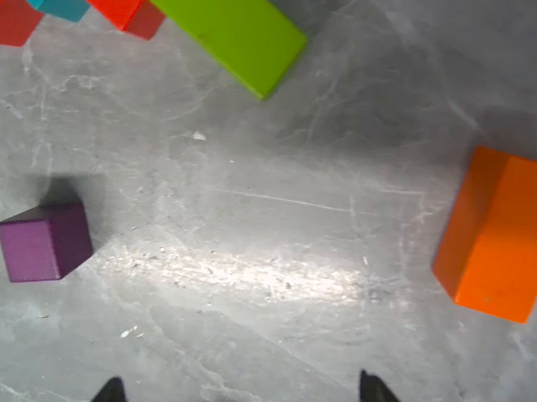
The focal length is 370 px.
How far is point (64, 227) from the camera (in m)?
0.189
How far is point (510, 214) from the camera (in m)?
0.143
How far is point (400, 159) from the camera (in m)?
0.174
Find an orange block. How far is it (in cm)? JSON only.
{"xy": [517, 199], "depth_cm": 14.2}
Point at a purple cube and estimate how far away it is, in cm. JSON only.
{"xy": [44, 237], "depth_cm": 18.0}
